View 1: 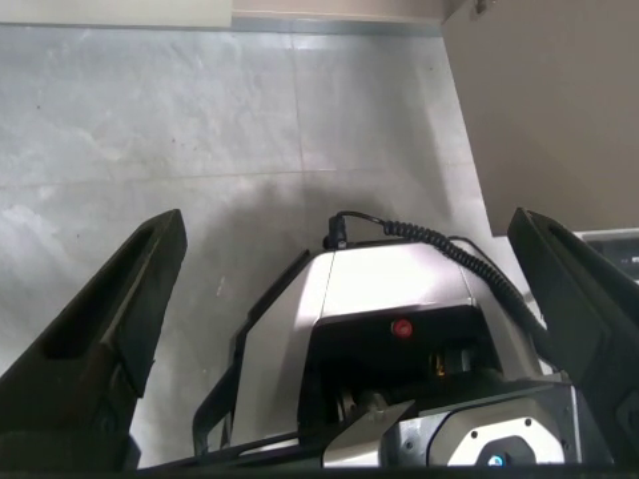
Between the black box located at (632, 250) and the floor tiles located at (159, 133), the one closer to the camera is the floor tiles.
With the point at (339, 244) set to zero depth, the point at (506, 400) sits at -0.18 m.
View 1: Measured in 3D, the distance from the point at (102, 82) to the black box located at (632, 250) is 1.15 m.
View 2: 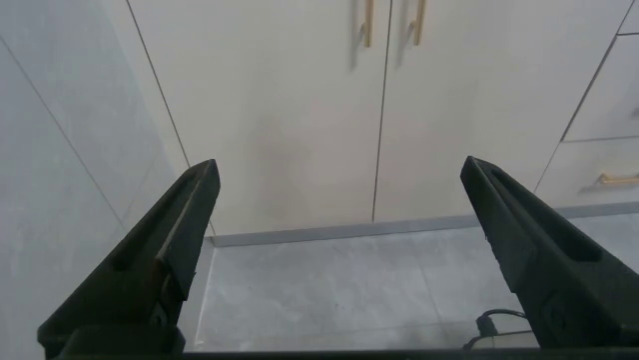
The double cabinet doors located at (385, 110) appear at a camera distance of 0.63 m.
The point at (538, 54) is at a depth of 0.58 m.
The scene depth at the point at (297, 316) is 0.78 m.
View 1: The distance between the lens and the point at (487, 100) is 0.72 m.
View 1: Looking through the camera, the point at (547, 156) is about 0.63 m away.
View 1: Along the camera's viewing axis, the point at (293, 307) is 0.58 m out.
